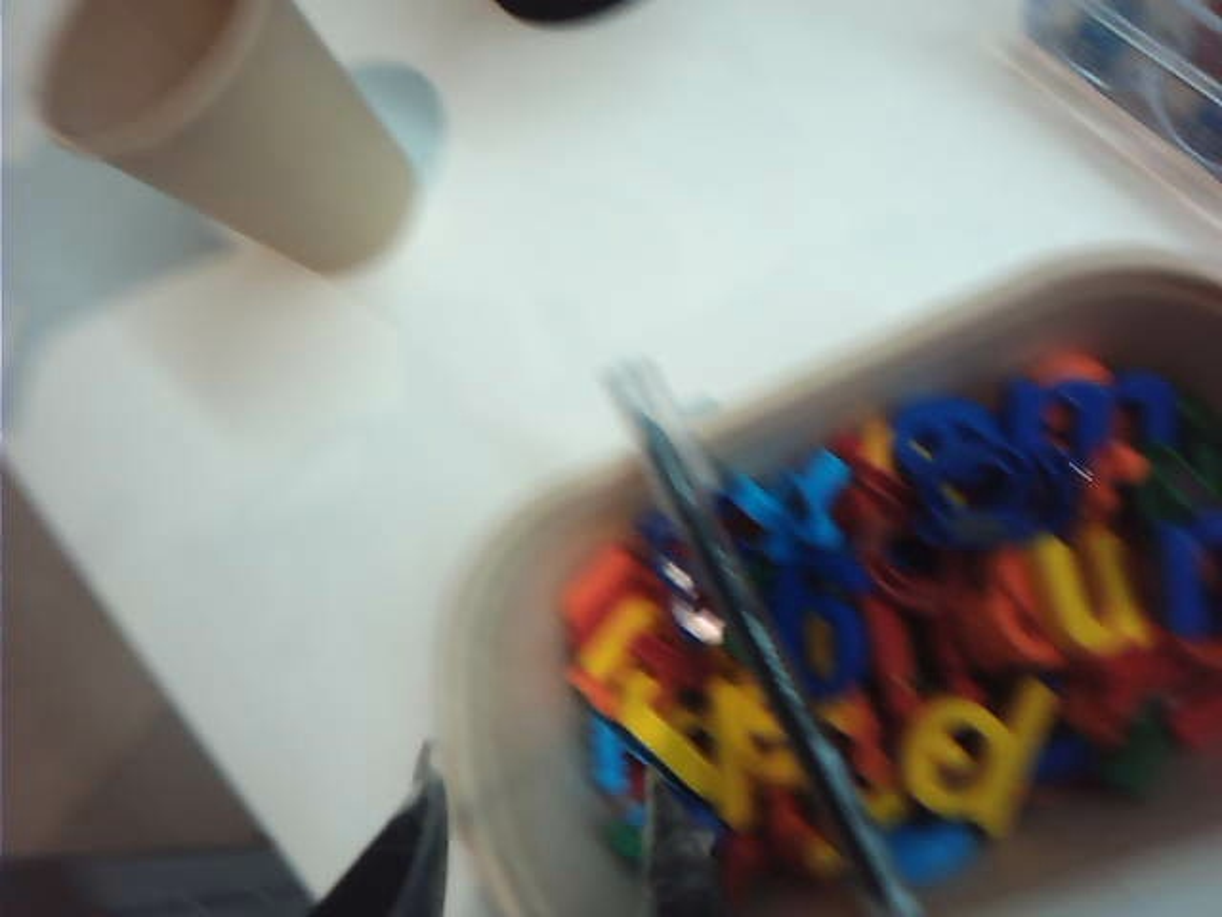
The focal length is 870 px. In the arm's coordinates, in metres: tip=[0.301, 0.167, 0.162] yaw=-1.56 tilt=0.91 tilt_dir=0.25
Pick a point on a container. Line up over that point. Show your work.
Container: pixel (1142, 310)
Spot straight below the gripper: (725, 774)
Error right in the image: about 0.090 m
Error up in the image: about 0.091 m
Image right, in the arm's axes = (cos(yaw), sin(yaw)) = (cos(-1.56), sin(-1.56)) = (0.011, -1.000)
Image up, in the arm's axes = (-sin(yaw), cos(yaw)) = (1.000, 0.011)
Move = error right * image right + error up * image up = 0.090 * (0.011, -1.000) + 0.091 * (1.000, 0.011) = (0.092, -0.089) m
New position = tip + move = (0.301, 0.167) + (0.092, -0.089) = (0.393, 0.078) m
Length of the move = sqrt(0.092^2 + (-0.089)^2) = 0.128 m
Lined up to begin with (within 0.02 m)? 0.128 >= 0.02, so no
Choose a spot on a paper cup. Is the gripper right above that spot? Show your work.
Paper cup: pixel (218, 100)
Spot straight below the gripper: (725, 774)
Error right in the image: about -0.110 m
Error up in the image: about 0.151 m
Image right, in the arm's axes = (cos(yaw), sin(yaw)) = (cos(-1.56), sin(-1.56)) = (0.011, -1.000)
Image up, in the arm's axes = (-sin(yaw), cos(yaw)) = (1.000, 0.011)
Move = error right * image right + error up * image up = -0.110 * (0.011, -1.000) + 0.151 * (1.000, 0.011) = (0.150, 0.112) m
New position = tip + move = (0.301, 0.167) + (0.150, 0.112) = (0.451, 0.279) m
Length of the move = sqrt(0.150^2 + 0.112^2) = 0.187 m
Lined up (within 0.02 m)? 0.187 >= 0.02, so no
